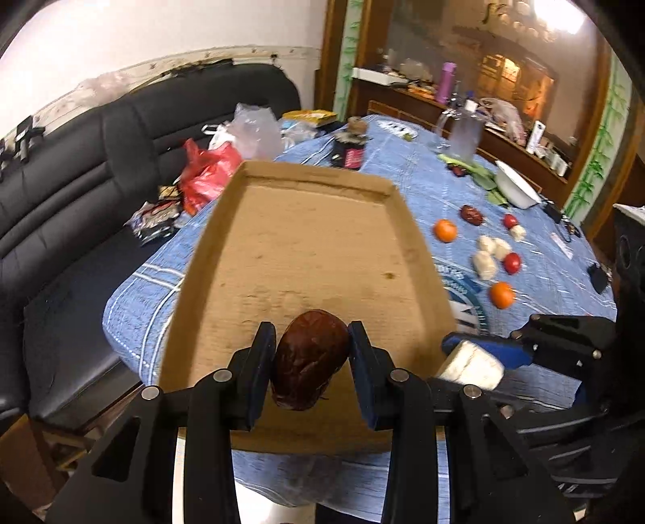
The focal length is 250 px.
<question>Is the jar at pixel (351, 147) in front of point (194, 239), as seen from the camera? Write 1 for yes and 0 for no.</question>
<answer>0</answer>
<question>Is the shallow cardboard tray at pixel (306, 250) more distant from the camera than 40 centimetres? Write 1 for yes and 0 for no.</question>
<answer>0</answer>
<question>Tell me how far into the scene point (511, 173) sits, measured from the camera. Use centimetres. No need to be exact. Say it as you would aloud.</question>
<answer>forty-five centimetres</answer>
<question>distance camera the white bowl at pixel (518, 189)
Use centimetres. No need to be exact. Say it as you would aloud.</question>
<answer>thirty-eight centimetres</answer>
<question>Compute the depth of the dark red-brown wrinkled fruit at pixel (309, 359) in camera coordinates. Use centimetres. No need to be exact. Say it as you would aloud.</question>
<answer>ten centimetres</answer>
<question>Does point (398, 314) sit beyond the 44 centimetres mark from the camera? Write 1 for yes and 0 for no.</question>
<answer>0</answer>
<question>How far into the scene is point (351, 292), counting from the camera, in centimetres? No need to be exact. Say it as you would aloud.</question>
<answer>twenty-two centimetres</answer>
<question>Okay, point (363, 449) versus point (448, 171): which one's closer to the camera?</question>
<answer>point (363, 449)</answer>
